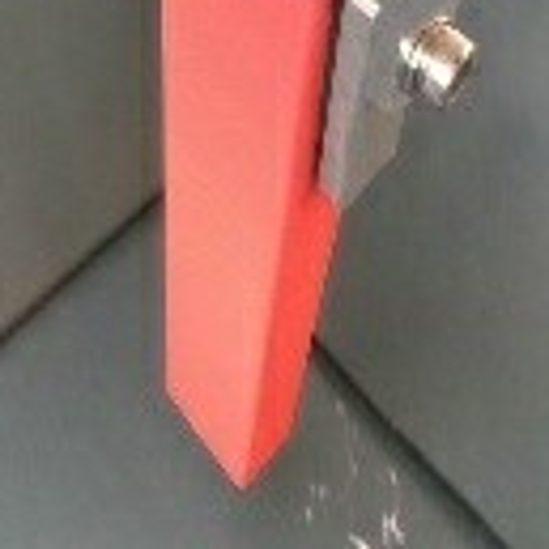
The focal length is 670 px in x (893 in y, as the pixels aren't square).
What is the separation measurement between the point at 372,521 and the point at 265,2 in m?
0.225

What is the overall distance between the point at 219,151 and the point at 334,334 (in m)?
0.189

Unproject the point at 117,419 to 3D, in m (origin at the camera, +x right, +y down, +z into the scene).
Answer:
(-0.075, 0.051, 0.317)

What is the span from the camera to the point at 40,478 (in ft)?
0.989

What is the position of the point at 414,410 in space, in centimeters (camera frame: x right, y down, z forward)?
(6.2, 4.5, 30.6)

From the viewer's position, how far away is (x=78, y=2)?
0.337 meters

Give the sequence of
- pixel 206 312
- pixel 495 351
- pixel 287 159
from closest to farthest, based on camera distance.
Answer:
pixel 287 159 < pixel 206 312 < pixel 495 351

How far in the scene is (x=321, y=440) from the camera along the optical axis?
31.8 cm

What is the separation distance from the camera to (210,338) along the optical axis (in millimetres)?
191

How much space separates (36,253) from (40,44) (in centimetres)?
8.0

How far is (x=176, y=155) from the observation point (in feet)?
0.526

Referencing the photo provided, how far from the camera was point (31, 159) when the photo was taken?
33.0 cm

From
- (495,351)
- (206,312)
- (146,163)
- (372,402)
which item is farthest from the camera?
(146,163)

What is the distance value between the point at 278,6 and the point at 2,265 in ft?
0.836

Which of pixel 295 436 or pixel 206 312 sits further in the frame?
pixel 295 436

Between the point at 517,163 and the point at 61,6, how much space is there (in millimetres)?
228

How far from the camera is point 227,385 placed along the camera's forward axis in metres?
0.196

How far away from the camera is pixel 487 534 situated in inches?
11.87

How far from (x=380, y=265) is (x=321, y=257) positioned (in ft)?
0.511

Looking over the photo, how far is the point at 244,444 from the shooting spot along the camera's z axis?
206 millimetres

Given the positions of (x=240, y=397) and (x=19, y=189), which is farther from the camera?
(x=19, y=189)

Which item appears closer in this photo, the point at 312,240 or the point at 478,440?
the point at 312,240

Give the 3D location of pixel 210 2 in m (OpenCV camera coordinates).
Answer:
(-0.012, -0.039, 0.126)
